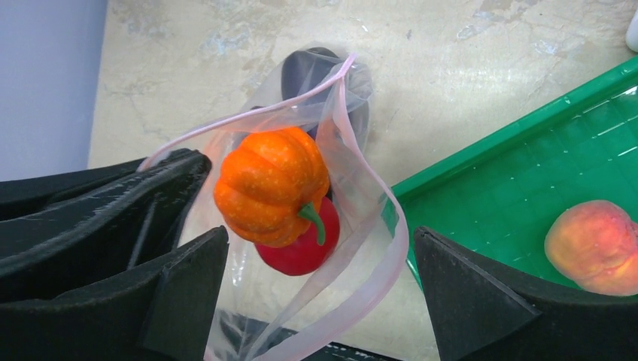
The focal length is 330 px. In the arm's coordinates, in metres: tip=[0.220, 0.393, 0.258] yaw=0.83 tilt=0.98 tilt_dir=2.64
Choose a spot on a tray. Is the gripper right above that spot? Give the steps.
Tray: at (557, 161)
Where the gripper would land: (392, 232)
Offset right in the picture: about 0.165 m
Offset up in the picture: about 0.071 m
Picture right, in the arm's axes = (cos(yaw), sin(yaw)) = (cos(0.83), sin(0.83)) = (0.675, 0.738)
Picture up, in the arm's axes = (-sin(yaw), cos(yaw)) = (-0.738, 0.675)
Move = offset right * picture right + offset up * picture up = 0.165 * (0.675, 0.738) + 0.071 * (-0.738, 0.675) = (0.059, 0.170) m
New position = tip + move = (0.220, 0.393) + (0.059, 0.170) = (0.279, 0.563) m
Length of the move = sqrt(0.059^2 + 0.170^2) = 0.180 m
Lined up (within 0.02 m)? 0.180 >= 0.02, so no
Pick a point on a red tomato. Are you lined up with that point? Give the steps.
Red tomato: at (296, 259)
Where the gripper would land: (392, 232)
Offset right in the picture: about -0.052 m
Offset up in the picture: about -0.018 m
Picture right, in the arm's axes = (cos(yaw), sin(yaw)) = (cos(0.83), sin(0.83)) = (0.675, 0.738)
Picture up, in the arm's axes = (-sin(yaw), cos(yaw)) = (-0.738, 0.675)
Move = offset right * picture right + offset up * picture up = -0.052 * (0.675, 0.738) + (-0.018) * (-0.738, 0.675) = (-0.022, -0.051) m
New position = tip + move = (0.220, 0.393) + (-0.022, -0.051) = (0.198, 0.342) m
Length of the move = sqrt((-0.022)^2 + (-0.051)^2) = 0.056 m
Lined up (within 0.02 m)? 0.056 >= 0.02, so no
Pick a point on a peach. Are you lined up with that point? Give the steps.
Peach: at (592, 238)
Where the gripper would land: (392, 232)
Offset right in the picture: about 0.165 m
Offset up in the picture: about -0.002 m
Picture right, in the arm's axes = (cos(yaw), sin(yaw)) = (cos(0.83), sin(0.83)) = (0.675, 0.738)
Picture up, in the arm's axes = (-sin(yaw), cos(yaw)) = (-0.738, 0.675)
Move = offset right * picture right + offset up * picture up = 0.165 * (0.675, 0.738) + (-0.002) * (-0.738, 0.675) = (0.113, 0.120) m
New position = tip + move = (0.220, 0.393) + (0.113, 0.120) = (0.333, 0.513) m
Length of the move = sqrt(0.113^2 + 0.120^2) = 0.165 m
Lined up (within 0.02 m)? 0.165 >= 0.02, so no
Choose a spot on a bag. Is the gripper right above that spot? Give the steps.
Bag: at (287, 302)
Where the gripper would land: (392, 232)
Offset right in the picture: about -0.133 m
Offset up in the picture: about -0.087 m
Picture right, in the arm's axes = (cos(yaw), sin(yaw)) = (cos(0.83), sin(0.83)) = (0.675, 0.738)
Picture up, in the arm's axes = (-sin(yaw), cos(yaw)) = (-0.738, 0.675)
Move = offset right * picture right + offset up * picture up = -0.133 * (0.675, 0.738) + (-0.087) * (-0.738, 0.675) = (-0.026, -0.157) m
New position = tip + move = (0.220, 0.393) + (-0.026, -0.157) = (0.194, 0.236) m
Length of the move = sqrt((-0.026)^2 + (-0.157)^2) = 0.159 m
Lined up (within 0.02 m)? 0.159 >= 0.02, so no
